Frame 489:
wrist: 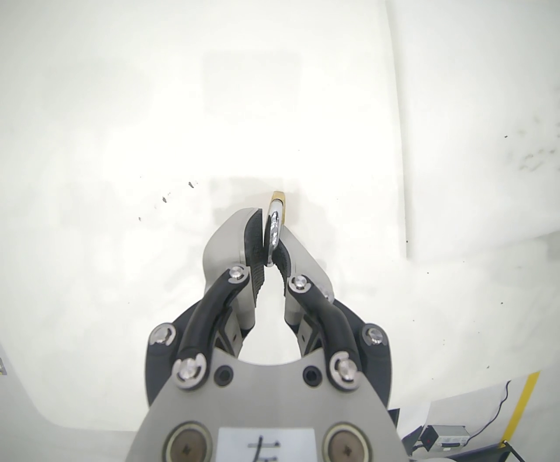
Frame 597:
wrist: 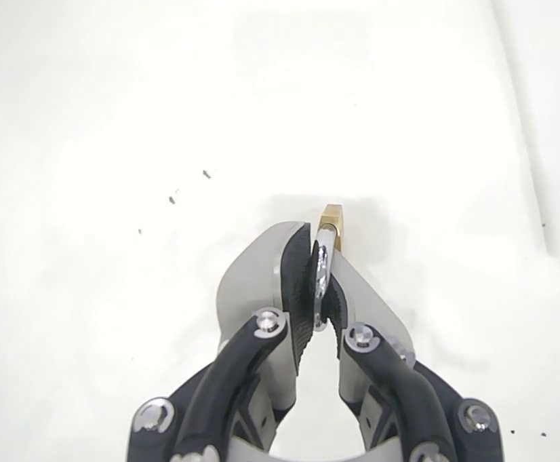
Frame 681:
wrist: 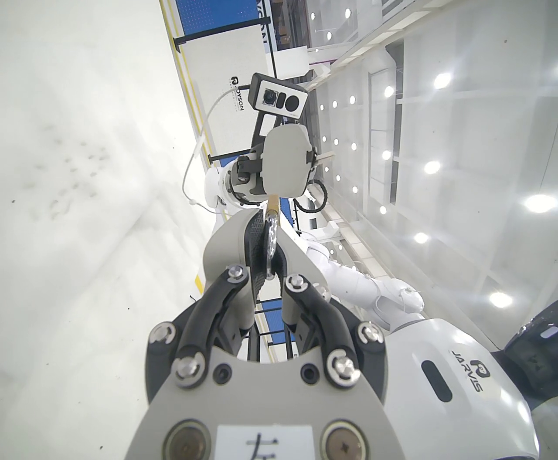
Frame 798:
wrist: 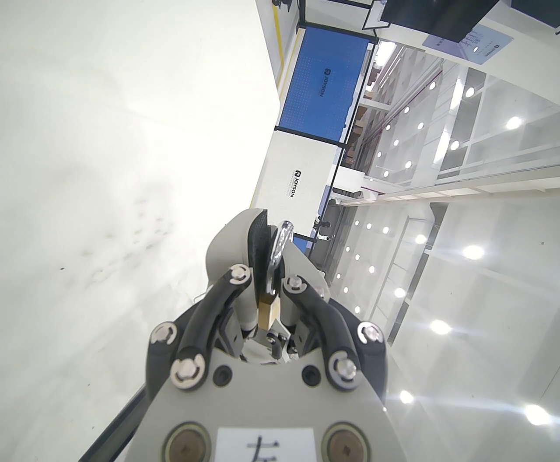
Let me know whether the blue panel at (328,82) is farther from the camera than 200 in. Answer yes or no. No.
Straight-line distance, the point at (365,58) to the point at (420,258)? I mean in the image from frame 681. 175.2 in.
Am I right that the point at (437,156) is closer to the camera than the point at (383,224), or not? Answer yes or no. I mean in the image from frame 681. Yes.
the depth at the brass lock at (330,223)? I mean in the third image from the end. 5.3 in.
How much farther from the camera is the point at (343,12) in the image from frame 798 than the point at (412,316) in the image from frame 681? 67.7 in.
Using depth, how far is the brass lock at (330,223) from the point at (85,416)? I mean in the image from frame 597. 8.1 in.
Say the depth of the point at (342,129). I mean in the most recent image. 105.1 in.
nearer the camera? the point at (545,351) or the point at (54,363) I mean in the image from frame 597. The point at (545,351).
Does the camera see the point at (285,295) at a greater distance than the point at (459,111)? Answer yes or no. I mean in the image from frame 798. No.
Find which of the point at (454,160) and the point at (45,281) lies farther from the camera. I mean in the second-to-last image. The point at (454,160).
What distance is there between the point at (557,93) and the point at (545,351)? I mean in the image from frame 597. 5.5 in.
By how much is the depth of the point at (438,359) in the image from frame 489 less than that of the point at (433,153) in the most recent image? 147.6 in.
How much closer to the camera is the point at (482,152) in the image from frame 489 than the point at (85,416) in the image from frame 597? 2.3 in.
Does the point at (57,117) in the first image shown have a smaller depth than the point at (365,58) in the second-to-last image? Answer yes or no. Yes.
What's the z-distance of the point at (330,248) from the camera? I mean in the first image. 6.8 in.
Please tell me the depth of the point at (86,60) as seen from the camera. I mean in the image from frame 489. 5.2 in.
